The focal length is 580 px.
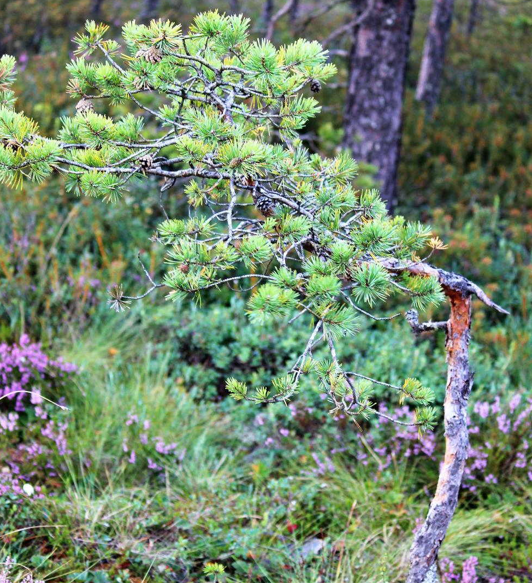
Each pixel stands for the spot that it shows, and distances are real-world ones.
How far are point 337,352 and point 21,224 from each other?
3032 mm

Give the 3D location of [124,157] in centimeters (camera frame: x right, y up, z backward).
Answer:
(-45, 42, -183)

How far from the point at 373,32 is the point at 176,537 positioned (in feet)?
14.9

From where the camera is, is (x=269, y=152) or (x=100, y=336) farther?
(x=100, y=336)

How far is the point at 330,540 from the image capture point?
2953 mm

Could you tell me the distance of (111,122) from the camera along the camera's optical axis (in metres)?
1.77

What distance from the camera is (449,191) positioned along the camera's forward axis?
24.9 feet

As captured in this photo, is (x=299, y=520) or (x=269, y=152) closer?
(x=269, y=152)

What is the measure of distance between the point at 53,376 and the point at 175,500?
1135 millimetres

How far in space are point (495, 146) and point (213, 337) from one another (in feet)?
19.0

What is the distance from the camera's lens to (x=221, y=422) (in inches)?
149

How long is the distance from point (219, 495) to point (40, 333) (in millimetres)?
2081

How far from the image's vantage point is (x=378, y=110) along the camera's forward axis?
213 inches

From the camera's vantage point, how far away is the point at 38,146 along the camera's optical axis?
5.04ft

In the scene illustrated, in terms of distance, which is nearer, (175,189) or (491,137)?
(175,189)

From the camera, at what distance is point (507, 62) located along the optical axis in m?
13.4

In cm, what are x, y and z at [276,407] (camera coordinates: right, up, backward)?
(6, -73, -366)

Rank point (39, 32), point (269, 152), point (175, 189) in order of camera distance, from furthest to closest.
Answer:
point (39, 32) → point (175, 189) → point (269, 152)

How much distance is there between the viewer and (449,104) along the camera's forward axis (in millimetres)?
10785

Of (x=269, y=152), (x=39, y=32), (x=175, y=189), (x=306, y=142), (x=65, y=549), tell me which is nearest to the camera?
(x=269, y=152)

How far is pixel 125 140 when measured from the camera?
6.05 ft

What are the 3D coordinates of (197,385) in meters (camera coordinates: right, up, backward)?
(-0.48, -0.66, -4.11)

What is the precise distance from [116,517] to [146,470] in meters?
0.49
